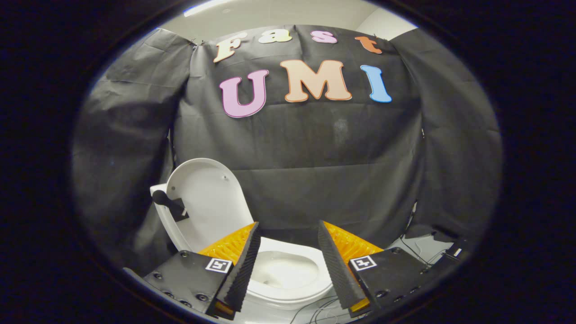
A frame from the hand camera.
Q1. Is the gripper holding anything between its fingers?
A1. No, it's holding nothing

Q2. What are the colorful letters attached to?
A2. The black cloth backdrop

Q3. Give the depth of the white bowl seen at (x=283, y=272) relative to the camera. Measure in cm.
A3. About 39.1 cm

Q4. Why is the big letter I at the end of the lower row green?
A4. It isn't green; it's blue

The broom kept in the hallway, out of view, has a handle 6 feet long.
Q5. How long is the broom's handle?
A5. 6 feet

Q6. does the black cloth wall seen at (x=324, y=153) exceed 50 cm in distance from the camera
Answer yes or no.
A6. Yes

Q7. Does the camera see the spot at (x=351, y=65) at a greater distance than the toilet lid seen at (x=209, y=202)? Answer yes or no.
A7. Yes

